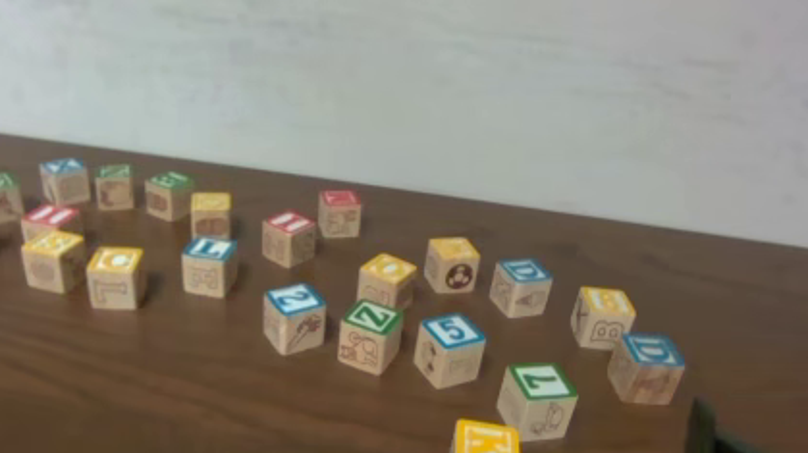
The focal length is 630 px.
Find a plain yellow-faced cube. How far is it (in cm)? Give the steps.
Position in the image: (54, 255)
Edge pixels: (53, 232), (53, 292)
Size in pixels = 292 - 232 = 60 px
Actual size ≈ 4.1 cm
Distance from the camera = focal length · actual size / size in pixels = 630 · 4.1 / 60 = 43.0 cm
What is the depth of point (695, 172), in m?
0.571
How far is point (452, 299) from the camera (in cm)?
45.8
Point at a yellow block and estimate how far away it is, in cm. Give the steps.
Position in the image: (486, 442)
Edge pixels: (455, 442), (516, 451)
Size in pixels = √((516 - 455)² + (451 - 442)²) = 62 px
Actual size ≈ 2.9 cm
Distance from the camera = focal length · actual size / size in pixels = 630 · 2.9 / 62 = 29.5 cm
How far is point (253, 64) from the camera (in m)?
0.589
